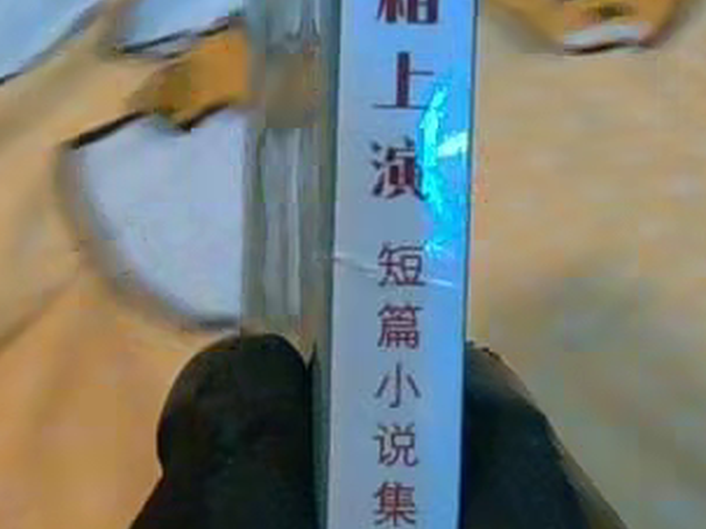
I'd like the distance from the camera to pixel (534,10). Answer in cm. Answer in JSON. Answer: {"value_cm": 43.9}
Need depth of pixel (73,283) from the camera. Answer in cm. Answer in JSON. Answer: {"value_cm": 31.8}
what depth is pixel (47,509) at
Answer in cm. Answer in JSON. Answer: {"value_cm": 26.3}
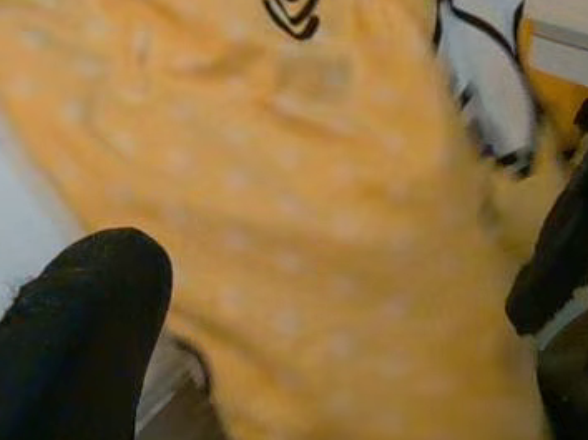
I'd like the distance from the camera to pixel (419,224). Answer in cm. Answer in JSON. Answer: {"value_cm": 31.7}
Need depth of pixel (195,130) from the camera. Answer in cm. Answer in JSON. Answer: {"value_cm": 31.3}
what depth is pixel (347,289) at
Answer in cm. Answer in JSON. Answer: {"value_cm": 30.9}
